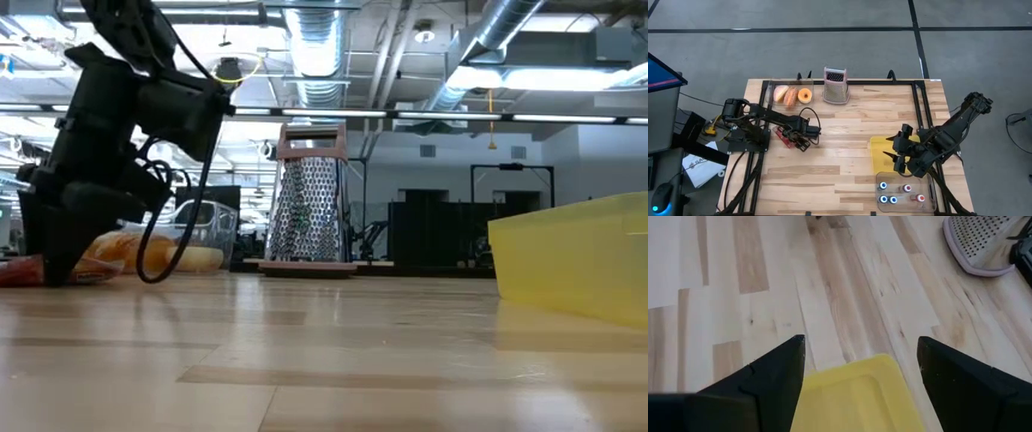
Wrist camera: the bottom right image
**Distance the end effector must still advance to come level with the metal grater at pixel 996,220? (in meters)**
Something like 0.317 m.

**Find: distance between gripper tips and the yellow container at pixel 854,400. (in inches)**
roughly 9.8 in

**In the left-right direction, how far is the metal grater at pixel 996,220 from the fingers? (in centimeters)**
Looks like 24.1 cm right.

